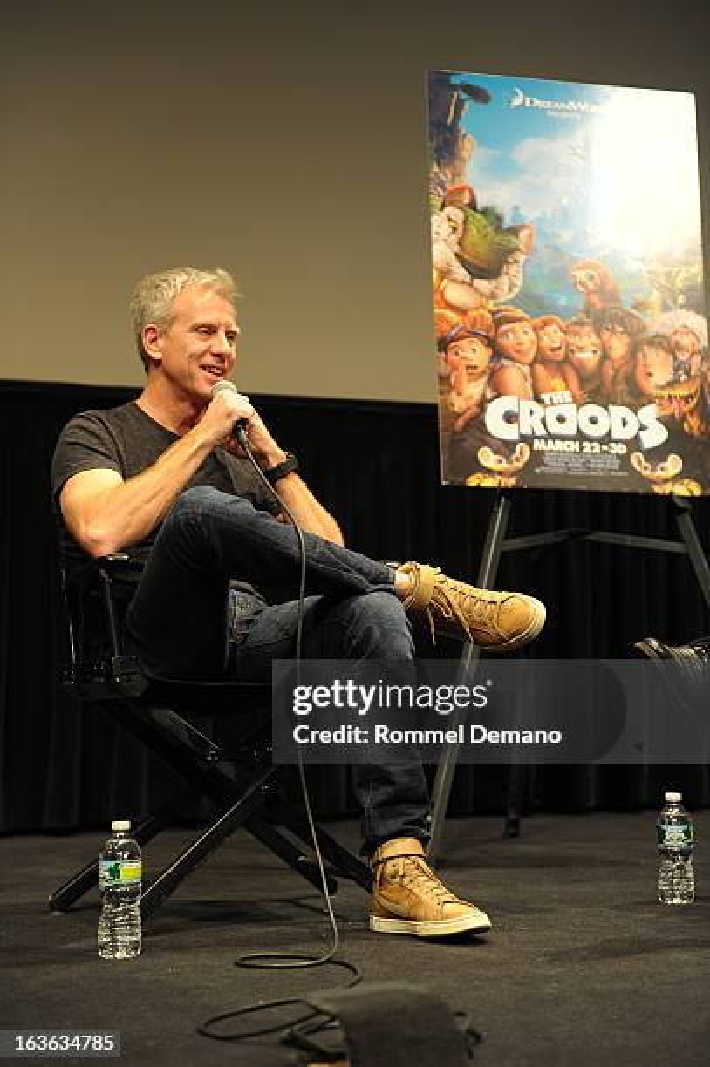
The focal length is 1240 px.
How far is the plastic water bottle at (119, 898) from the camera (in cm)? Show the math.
Edges: (120, 820), (119, 961)
Real size ~ 22.3 cm
Apparent size = sqrt((120 - 119)**2 + (961 - 820)**2) = 141 px
Distance = focal length * real size / apparent size = 1240 * 22.3 / 141 = 196.1 cm
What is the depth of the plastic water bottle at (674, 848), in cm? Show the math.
Edges: (675, 791), (676, 905)
Real size ~ 22.5 cm
Apparent size = sqrt((676 - 675)**2 + (905 - 791)**2) = 114 px
Distance = focal length * real size / apparent size = 1240 * 22.5 / 114 = 244.7 cm
